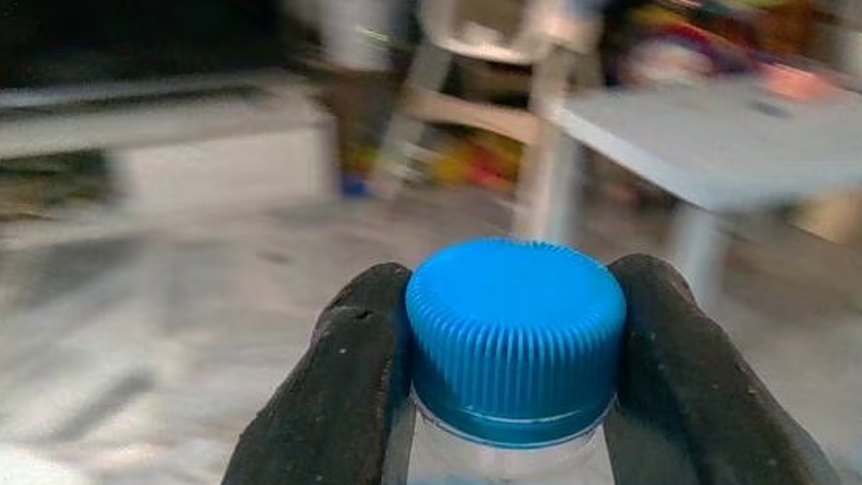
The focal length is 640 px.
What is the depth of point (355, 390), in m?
0.07
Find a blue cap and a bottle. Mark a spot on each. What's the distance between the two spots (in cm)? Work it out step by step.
Blue cap: pixel (517, 322), depth ≈ 7.8 cm
Bottle: pixel (482, 320), depth ≈ 7.8 cm
Difference across the image ≈ 0.4 cm
Depth difference = 7.8 - 7.8 = 0.0 cm
Total distance = √(difference across the image² + depth difference²) = √(0.4² + 0.0²) = 0.4 cm
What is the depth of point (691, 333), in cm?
7.5
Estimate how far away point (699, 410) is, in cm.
6.4
